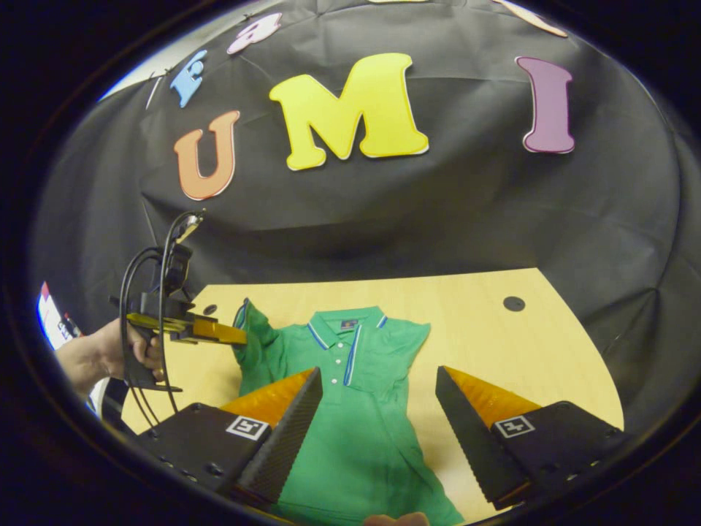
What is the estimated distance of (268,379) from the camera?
35.3 cm

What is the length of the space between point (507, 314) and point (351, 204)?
18.15 inches

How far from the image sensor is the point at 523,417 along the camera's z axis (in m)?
0.053

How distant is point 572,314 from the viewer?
1.099 feet

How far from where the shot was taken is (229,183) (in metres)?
0.589

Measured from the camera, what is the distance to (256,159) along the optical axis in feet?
1.762

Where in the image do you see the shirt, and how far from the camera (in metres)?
[354,424], 0.273 metres

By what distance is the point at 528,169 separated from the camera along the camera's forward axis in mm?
369

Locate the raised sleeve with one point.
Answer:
[252, 329]

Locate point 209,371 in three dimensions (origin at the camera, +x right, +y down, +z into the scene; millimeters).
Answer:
(-321, 264, 396)

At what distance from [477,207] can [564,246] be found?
300mm

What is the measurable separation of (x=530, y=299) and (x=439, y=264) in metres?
0.265

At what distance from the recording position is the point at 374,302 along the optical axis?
538mm

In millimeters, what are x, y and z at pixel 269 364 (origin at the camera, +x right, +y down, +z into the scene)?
(-163, 219, 394)

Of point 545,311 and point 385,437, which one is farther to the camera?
point 545,311

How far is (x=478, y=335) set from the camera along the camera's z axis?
381 mm

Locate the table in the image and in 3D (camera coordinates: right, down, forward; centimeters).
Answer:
(529,351), at (32.5, 18.5, 30.8)

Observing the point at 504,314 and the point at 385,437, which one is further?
the point at 504,314

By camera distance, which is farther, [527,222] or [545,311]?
[527,222]

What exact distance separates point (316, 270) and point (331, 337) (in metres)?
0.306
